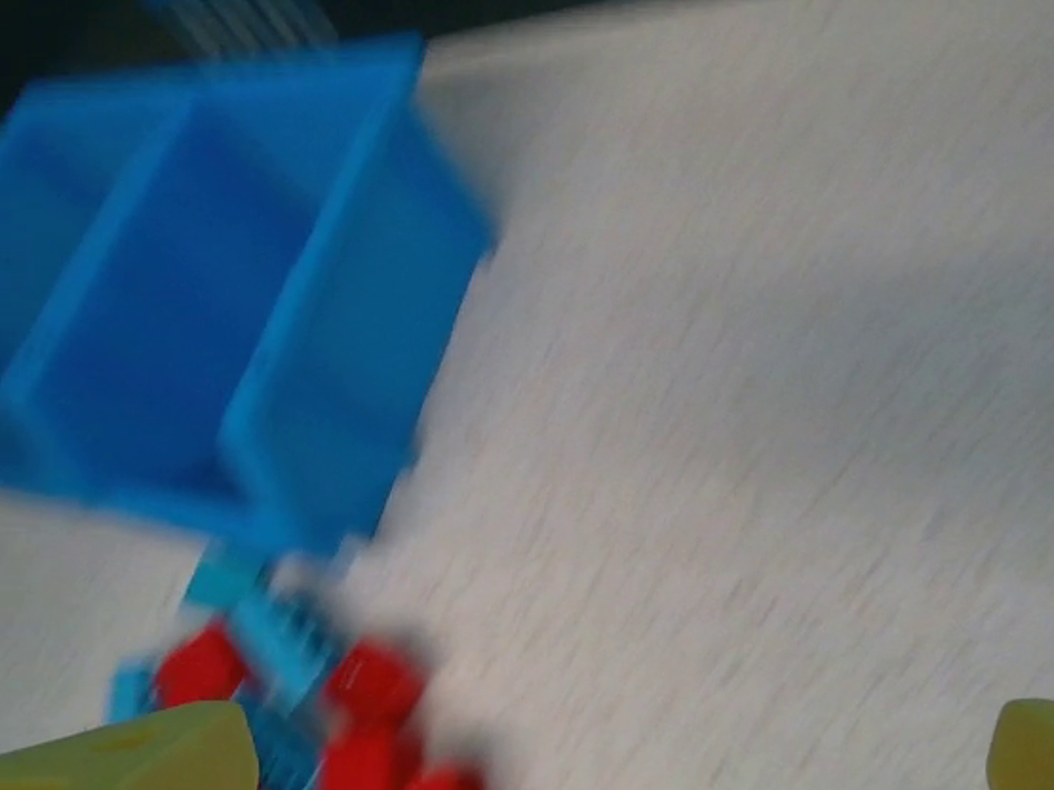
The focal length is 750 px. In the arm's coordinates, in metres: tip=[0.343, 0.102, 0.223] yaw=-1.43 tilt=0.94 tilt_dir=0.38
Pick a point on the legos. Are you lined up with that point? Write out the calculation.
Legos: pixel (358, 758)
Where the gripper would land, going straight down: (796, 785)
Error right in the picture ≈ -0.172 m
Error up in the picture ≈ 0.012 m
Picture right, in the arm's axes = (cos(yaw), sin(yaw)) = (cos(-1.43), sin(-1.43)) = (0.140, -0.990)
Picture up, in the arm's axes = (-sin(yaw), cos(yaw)) = (0.990, 0.140)
Move = error right · picture right + error up · picture up = -0.172 · (0.140, -0.990) + 0.012 · (0.990, 0.140) = (-0.012, 0.172) m
New position = tip + move = (0.343, 0.102) + (-0.012, 0.172) = (0.331, 0.274) m
Distance to move = √((-0.012)² + 0.172²) = 0.172 m
Lined up (within 0.02 m)? 0.172 ≥ 0.02, so no
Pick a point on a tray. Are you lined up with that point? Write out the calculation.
Tray: pixel (206, 301)
Where the gripper would land, going straight down: (796, 785)
Error right in the picture ≈ -0.299 m
Error up in the picture ≈ 0.261 m
Picture right, in the arm's axes = (cos(yaw), sin(yaw)) = (cos(-1.43), sin(-1.43)) = (0.140, -0.990)
Picture up, in the arm's axes = (-sin(yaw), cos(yaw)) = (0.990, 0.140)
Move = error right · picture right + error up · picture up = -0.299 · (0.140, -0.990) + 0.261 · (0.990, 0.140) = (0.217, 0.333) m
New position = tip + move = (0.343, 0.102) + (0.217, 0.333) = (0.560, 0.435) m
Distance to move = √(0.217² + 0.333²) = 0.397 m
Lined up (within 0.02 m)? 0.397 ≥ 0.02, so no
